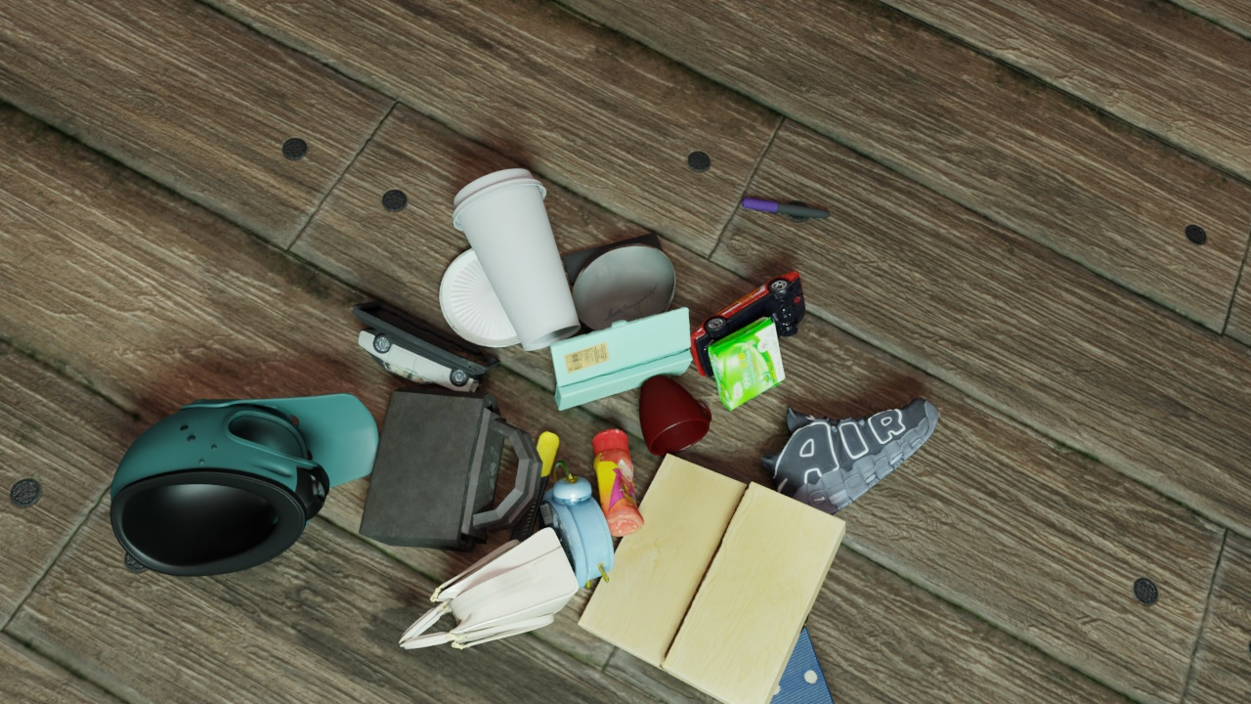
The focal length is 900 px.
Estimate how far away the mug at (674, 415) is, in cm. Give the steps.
Opposite edges: (662, 375), (662, 456)
True span: about 10.7 cm
Apparent span = 456 - 375 = 81 px
Depth = focal length * true span / apparent span = 900 * 10.7 / 81 = 118.9 cm
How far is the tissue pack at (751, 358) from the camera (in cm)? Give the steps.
Opposite edges: (714, 380), (780, 347)
True span: about 9.9 cm
Apparent span = sqrt((780 - 714)^2 + (380 - 347)^2) = 74 px
Depth = focal length * true span / apparent span = 900 * 9.9 / 74 = 120.4 cm
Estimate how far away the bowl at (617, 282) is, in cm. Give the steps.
Opposite edges: (572, 298), (674, 270)
True span: about 14.4 cm
Apparent span = sqrt((674 - 572)^2 + (298 - 270)^2) = 106 px
Depth = focal length * true span / apparent span = 900 * 14.4 / 106 = 122.3 cm
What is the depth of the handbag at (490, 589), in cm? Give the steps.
Opposite edges: (399, 641), (574, 574)
True span: about 21.4 cm
Apparent span = sqrt((574 - 399)^2 + (641 - 574)^2) = 187 px
Depth = focal length * true span / apparent span = 900 * 21.4 / 187 = 103.0 cm
